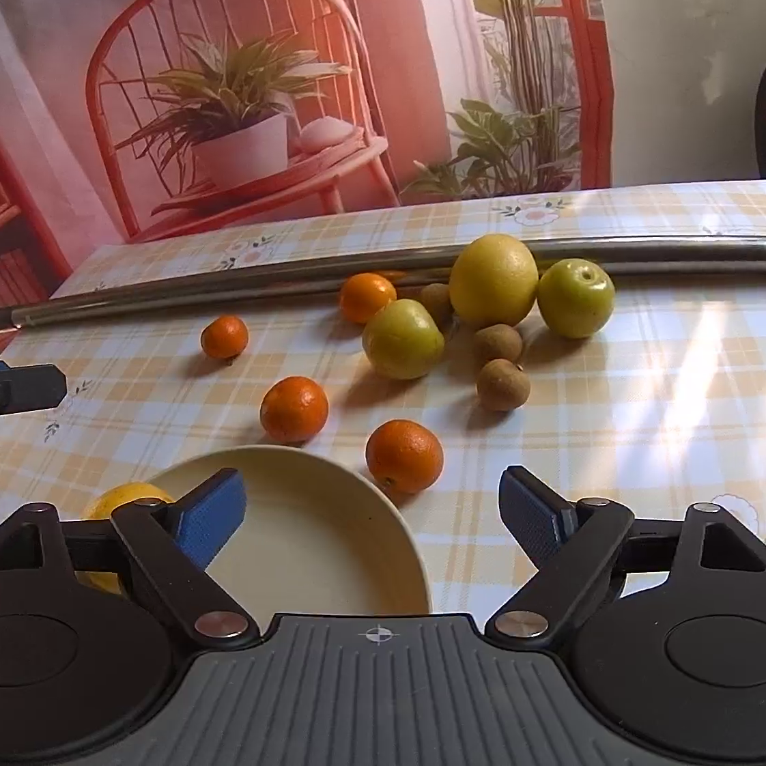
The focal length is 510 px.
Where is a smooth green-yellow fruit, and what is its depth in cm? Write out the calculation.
Position in the image: (492, 277)
Edges: (449, 284), (537, 277)
Apparent size = sqrt((537 - 449)^2 + (284 - 277)^2) = 88 px
Real size ≈ 5.4 cm
Distance = focal length * real size / apparent size = 510 * 5.4 / 88 = 31.3 cm
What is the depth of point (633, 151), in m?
1.19
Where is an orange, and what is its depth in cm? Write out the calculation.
Position in the image: (295, 407)
Edges: (262, 425), (325, 394)
Apparent size = sqrt((325 - 262)^2 + (425 - 394)^2) = 70 px
Real size ≈ 4.0 cm
Distance = focal length * real size / apparent size = 510 * 4.0 / 70 = 29.1 cm
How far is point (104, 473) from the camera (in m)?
0.31
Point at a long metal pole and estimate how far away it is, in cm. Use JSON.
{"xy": [670, 255], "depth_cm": 29.8}
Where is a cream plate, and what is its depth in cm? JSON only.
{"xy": [318, 542], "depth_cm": 23.3}
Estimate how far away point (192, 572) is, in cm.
6.8
